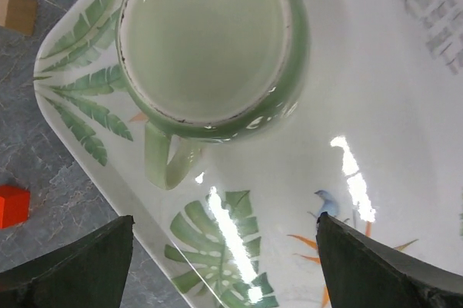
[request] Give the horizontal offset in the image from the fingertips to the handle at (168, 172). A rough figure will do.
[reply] Left: 4 centimeters.
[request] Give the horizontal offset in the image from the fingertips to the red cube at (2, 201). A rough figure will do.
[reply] Left: 16 centimeters.
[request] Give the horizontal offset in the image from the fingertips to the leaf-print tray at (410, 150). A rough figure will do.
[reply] Right: 11 centimeters.
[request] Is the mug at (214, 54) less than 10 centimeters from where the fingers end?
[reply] Yes.
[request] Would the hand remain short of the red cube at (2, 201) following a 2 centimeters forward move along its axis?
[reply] Yes.
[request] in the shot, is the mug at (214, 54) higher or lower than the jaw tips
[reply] Higher.
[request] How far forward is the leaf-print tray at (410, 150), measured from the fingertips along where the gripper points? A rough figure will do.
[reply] 6 centimeters.
